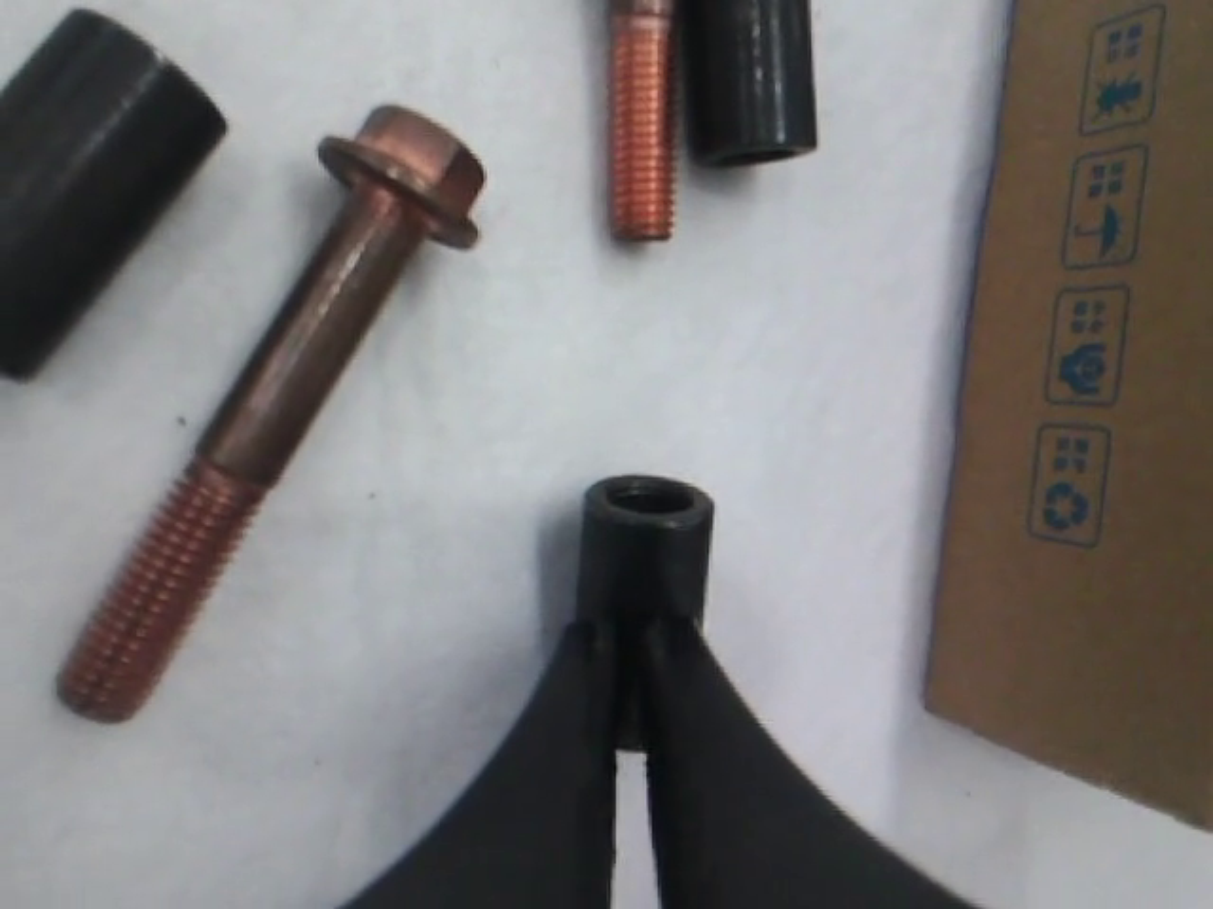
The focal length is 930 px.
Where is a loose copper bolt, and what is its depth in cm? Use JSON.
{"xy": [287, 398], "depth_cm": 10.5}
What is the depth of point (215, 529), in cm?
10.4
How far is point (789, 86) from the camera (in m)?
0.126
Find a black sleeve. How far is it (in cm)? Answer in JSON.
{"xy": [647, 534], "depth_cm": 11.5}
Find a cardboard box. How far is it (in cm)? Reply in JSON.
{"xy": [1081, 379], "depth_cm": 14.6}
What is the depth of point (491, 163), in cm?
12.5
